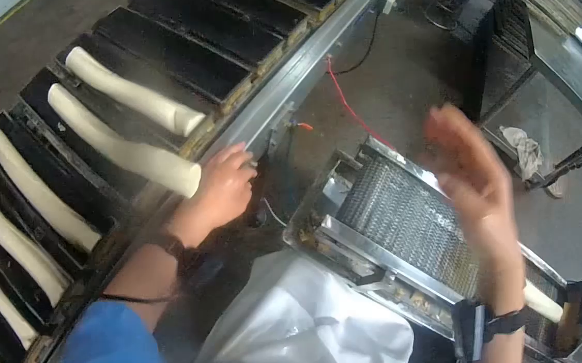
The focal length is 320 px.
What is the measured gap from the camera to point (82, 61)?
1.648ft

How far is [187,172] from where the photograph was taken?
415mm

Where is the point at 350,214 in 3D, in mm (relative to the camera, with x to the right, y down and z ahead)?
(111, 62, 581)

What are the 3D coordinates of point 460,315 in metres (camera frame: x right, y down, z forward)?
(0.182, 0.145, 0.283)

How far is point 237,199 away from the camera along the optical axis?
0.482 metres

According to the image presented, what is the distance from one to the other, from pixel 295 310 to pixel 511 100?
5.401 feet

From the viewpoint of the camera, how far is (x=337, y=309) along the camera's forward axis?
0.700m

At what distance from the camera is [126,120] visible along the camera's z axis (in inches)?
17.67

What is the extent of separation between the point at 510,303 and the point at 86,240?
0.547 meters

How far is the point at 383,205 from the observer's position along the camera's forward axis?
592 millimetres

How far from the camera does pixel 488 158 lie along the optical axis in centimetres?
26.3

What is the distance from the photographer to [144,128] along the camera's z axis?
0.454 m

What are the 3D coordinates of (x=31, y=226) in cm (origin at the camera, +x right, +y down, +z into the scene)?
(-39.6, 7.7, 36.7)

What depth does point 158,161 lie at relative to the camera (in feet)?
1.336

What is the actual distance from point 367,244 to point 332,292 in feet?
0.718
